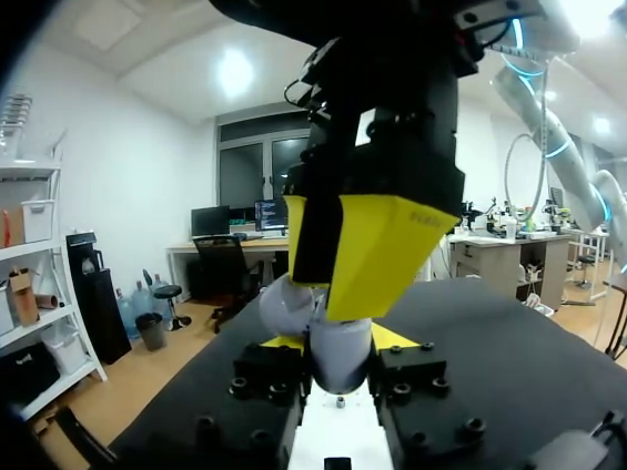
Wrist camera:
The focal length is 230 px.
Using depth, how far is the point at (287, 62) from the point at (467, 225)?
226 cm
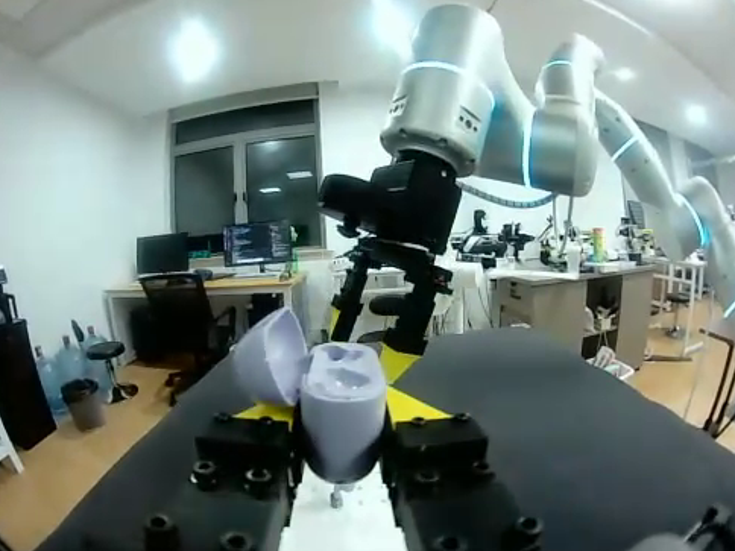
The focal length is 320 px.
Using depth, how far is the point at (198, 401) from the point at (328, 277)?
227 cm
